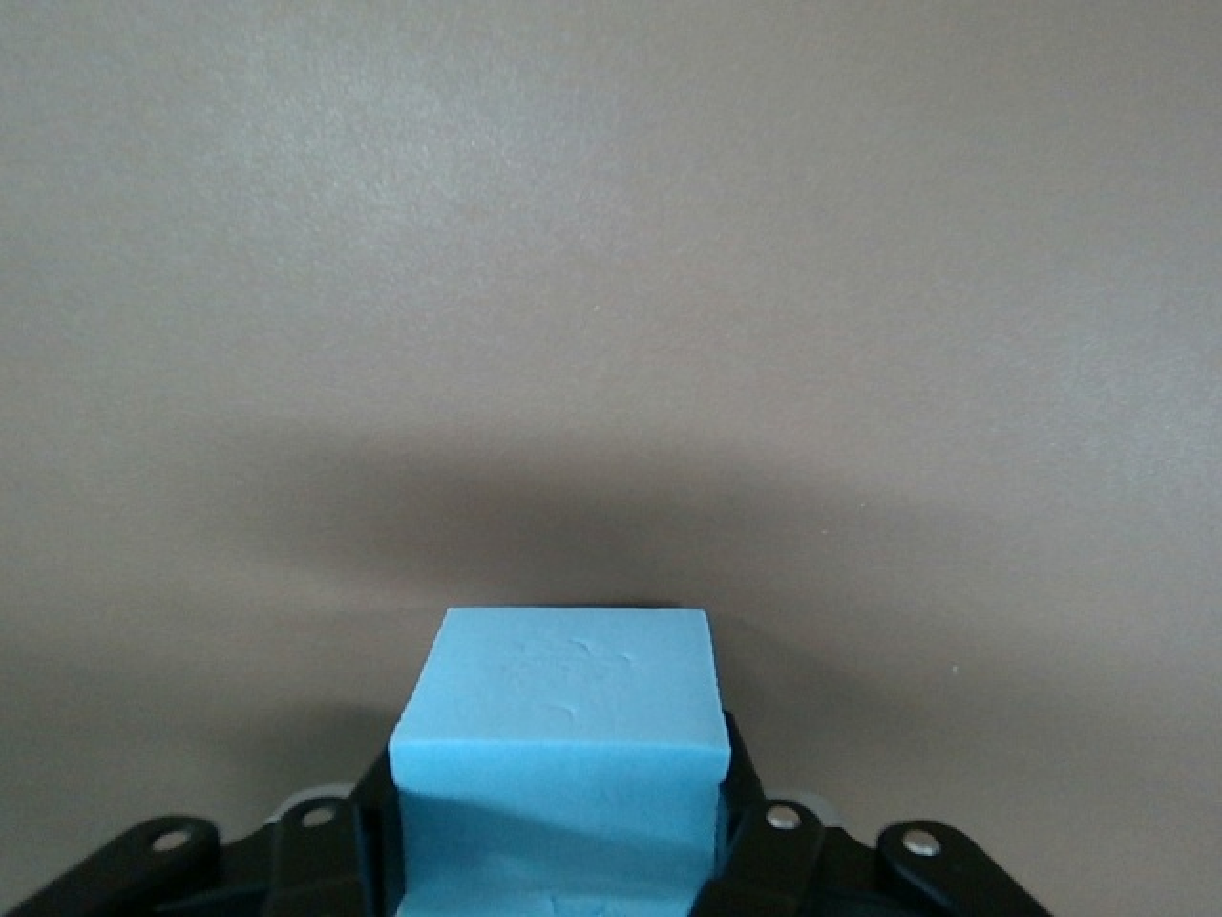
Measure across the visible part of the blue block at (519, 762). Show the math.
Physical size ≈ 5.7 cm
Edges: (392, 762), (728, 762)
Size in the image = 728 - 392 = 336 px
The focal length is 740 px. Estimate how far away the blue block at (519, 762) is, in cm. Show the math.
Depth = focal length · physical size / size in the image = 740 · 5.7 / 336 = 12.6 cm
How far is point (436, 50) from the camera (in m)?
0.146
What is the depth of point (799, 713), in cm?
18.5
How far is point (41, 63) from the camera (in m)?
0.140
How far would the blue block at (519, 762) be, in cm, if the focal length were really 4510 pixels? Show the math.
Depth = focal length · physical size / size in the image = 4510 · 5.7 / 336 = 76.5 cm
